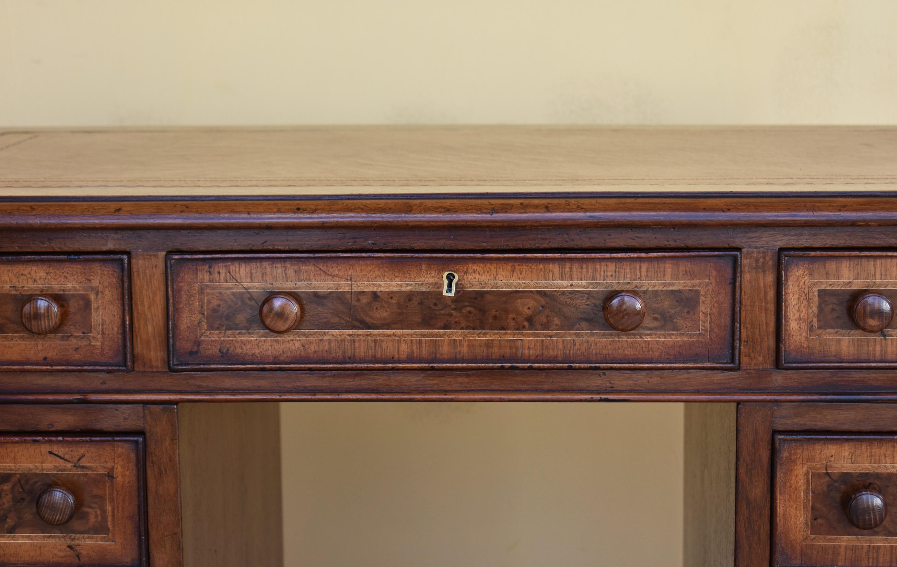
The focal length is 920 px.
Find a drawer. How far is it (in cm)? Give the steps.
Pixel: (451, 310)
Opposite edges: (173, 310), (734, 310)
Apparent span = 734 - 173 = 561 px
Real span: about 51.5 cm
Depth = focal length * real span / apparent span = 920 * 51.5 / 561 = 84.5 cm
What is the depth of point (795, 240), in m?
0.824
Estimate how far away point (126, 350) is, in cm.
84.5
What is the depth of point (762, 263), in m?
0.825
